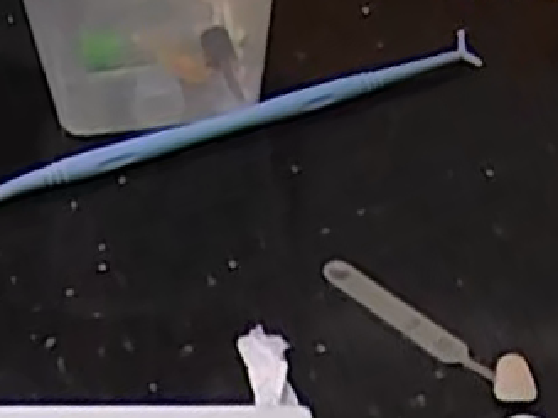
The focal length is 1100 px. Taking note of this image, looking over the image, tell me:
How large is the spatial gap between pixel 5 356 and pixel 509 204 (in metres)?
0.13

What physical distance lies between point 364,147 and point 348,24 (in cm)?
6.2

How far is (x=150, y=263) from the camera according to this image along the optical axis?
0.27 metres

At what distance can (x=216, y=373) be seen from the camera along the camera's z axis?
24.0 centimetres

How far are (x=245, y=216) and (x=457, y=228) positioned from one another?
5.2 centimetres

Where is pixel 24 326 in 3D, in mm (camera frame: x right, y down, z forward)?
(-58, 27, 250)

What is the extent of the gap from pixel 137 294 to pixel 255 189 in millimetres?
46

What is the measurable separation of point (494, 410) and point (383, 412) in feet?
0.07

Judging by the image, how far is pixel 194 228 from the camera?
27.5 cm

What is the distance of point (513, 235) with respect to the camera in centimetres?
27.3

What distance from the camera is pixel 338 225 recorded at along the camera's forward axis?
27.6 centimetres

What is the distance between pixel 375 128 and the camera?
306mm

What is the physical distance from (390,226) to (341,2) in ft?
0.36

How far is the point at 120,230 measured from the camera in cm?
27.4

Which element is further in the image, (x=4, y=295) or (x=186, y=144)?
(x=186, y=144)

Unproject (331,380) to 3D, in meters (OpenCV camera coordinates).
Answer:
(0.011, 0.036, 0.240)

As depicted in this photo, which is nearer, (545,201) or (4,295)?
(4,295)

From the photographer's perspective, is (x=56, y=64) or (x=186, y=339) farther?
(x=56, y=64)

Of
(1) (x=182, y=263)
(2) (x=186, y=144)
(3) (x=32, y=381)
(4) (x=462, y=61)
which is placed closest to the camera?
(3) (x=32, y=381)

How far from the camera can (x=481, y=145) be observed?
298mm

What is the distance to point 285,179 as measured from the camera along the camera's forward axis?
0.29 m

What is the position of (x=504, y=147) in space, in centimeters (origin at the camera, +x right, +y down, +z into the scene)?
(6.0, -1.7, 29.8)

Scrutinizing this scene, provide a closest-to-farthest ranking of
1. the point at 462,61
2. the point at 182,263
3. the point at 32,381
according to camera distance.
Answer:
the point at 32,381
the point at 182,263
the point at 462,61
